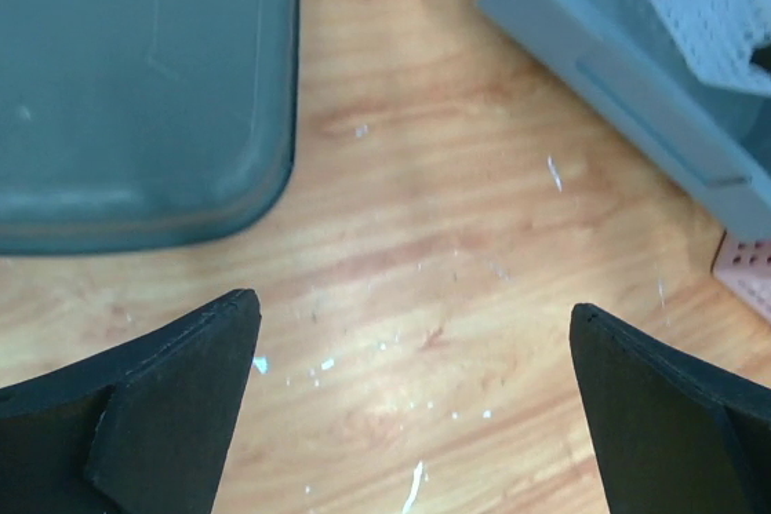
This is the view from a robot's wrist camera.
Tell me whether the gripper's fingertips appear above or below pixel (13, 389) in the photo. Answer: above
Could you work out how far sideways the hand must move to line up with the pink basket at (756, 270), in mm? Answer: right 285
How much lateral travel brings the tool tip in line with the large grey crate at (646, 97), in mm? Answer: right 148
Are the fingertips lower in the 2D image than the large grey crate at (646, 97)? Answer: yes
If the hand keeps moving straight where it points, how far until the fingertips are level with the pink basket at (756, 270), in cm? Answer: 19.4
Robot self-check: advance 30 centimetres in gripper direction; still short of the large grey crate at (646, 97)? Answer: no
